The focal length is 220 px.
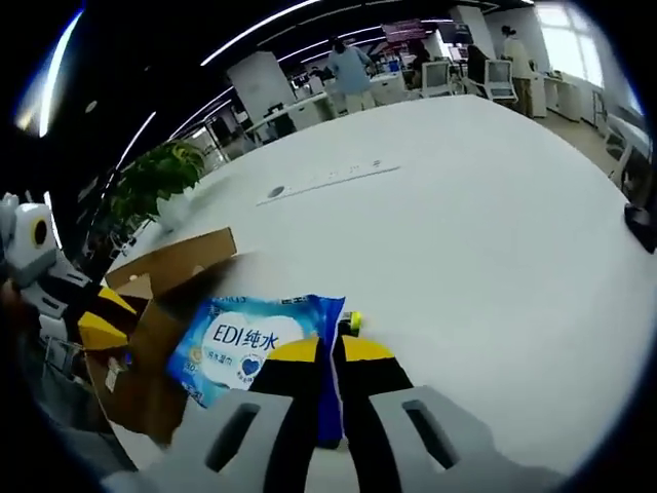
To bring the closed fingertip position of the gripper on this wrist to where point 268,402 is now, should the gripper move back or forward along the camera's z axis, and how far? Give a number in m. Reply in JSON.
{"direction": "back", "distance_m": 0.076}

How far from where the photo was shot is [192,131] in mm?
4657

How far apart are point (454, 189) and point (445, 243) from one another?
10.1 centimetres

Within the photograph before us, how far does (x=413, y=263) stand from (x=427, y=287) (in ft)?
0.10

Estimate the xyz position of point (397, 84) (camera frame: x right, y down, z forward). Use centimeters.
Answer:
(84.6, -196.5, 206.6)

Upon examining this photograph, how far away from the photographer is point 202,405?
123mm

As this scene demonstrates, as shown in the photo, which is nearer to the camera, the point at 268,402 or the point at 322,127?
the point at 268,402

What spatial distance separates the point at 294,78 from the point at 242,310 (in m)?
6.40

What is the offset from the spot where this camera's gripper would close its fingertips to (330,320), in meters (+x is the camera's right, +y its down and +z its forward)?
(-0.011, -0.005, 0.004)

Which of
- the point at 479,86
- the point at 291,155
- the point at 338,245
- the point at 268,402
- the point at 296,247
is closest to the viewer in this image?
the point at 268,402

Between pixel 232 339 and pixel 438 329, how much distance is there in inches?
6.67

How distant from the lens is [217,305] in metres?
0.20

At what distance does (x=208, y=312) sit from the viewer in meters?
0.20

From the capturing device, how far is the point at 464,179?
10.02 inches

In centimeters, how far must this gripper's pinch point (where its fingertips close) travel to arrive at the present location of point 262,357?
6.7

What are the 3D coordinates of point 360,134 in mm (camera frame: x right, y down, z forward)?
(85, -295, 532)

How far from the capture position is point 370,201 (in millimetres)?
293

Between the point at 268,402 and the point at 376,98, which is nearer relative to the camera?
the point at 268,402

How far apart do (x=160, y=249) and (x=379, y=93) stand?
2.75 meters

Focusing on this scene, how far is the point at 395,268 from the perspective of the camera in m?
0.20

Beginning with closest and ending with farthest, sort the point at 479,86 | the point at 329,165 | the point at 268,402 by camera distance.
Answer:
1. the point at 268,402
2. the point at 329,165
3. the point at 479,86

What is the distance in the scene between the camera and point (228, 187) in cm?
64.1

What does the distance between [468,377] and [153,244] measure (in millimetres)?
928

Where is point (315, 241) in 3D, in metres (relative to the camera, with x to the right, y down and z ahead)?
(-0.018, -0.001, 0.275)

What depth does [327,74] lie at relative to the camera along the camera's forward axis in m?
4.18

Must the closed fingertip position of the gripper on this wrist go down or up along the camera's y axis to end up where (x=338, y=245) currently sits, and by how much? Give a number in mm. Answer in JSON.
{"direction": "up", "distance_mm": 52}

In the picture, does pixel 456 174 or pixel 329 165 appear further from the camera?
pixel 329 165
